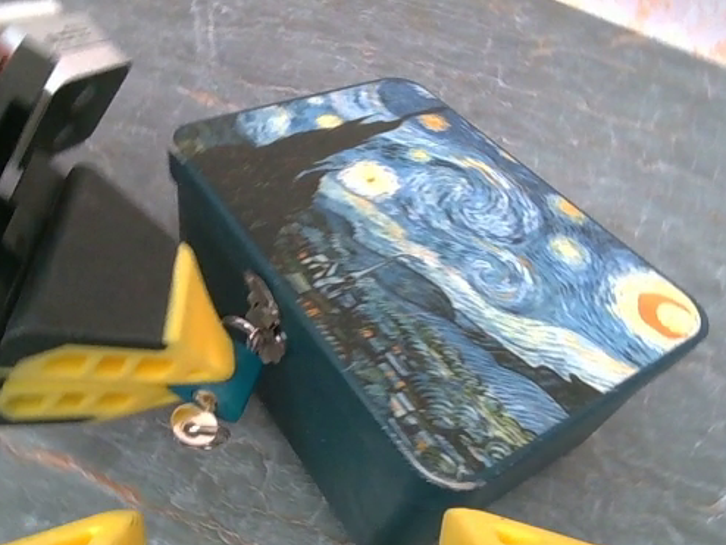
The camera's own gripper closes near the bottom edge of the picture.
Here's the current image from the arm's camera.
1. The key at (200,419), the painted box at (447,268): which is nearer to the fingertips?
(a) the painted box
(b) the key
b
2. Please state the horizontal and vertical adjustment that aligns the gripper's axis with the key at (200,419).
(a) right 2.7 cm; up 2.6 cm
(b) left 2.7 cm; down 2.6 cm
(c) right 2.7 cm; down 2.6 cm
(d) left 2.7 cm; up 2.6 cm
b
